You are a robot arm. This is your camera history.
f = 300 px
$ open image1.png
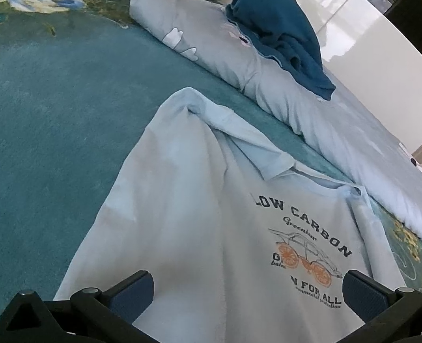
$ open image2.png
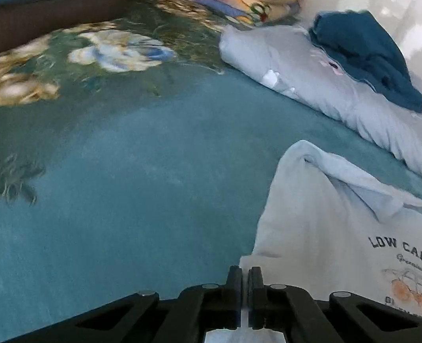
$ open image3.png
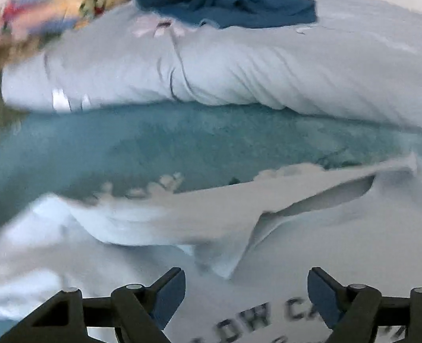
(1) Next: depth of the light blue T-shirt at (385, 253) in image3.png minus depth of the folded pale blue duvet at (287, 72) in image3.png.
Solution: -0.125 m.
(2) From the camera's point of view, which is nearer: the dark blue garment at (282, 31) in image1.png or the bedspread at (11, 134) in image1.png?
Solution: The bedspread.
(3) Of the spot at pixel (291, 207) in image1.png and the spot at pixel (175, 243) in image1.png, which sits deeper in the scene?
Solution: The spot at pixel (291, 207) in image1.png.
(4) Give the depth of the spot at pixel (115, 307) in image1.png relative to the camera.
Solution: 0.098 m.
